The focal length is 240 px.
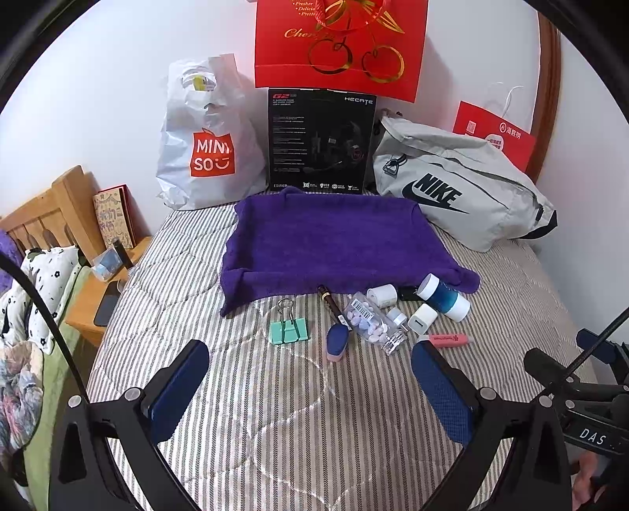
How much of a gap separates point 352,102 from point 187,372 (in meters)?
0.48

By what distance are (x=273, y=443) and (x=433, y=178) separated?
0.49 meters

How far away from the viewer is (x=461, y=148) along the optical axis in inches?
14.56

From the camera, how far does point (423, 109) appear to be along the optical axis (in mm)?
435

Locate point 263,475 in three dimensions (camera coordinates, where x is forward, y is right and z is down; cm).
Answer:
(16.5, -4.5, 19.2)

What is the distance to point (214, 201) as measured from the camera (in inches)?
17.85

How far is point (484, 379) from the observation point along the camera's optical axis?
228 mm

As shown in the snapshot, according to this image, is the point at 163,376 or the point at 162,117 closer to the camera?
the point at 163,376

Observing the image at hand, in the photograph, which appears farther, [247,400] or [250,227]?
[250,227]

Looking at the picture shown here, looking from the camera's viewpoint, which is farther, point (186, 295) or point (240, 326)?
point (186, 295)

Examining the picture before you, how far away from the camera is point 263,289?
30.6 centimetres

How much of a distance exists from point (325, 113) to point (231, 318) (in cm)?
39.6

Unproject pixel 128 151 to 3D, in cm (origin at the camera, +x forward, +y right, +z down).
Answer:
(48.2, -52.7, -35.1)

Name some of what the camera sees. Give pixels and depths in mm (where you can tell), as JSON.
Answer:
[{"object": "pill bottle", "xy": [369, 322], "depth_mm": 265}, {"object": "binder clip", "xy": [289, 328], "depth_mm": 270}, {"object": "headboard", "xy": [59, 212]}]

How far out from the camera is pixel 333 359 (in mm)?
251

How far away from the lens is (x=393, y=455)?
180 mm

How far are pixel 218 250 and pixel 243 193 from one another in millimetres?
158

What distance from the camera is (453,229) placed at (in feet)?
1.36
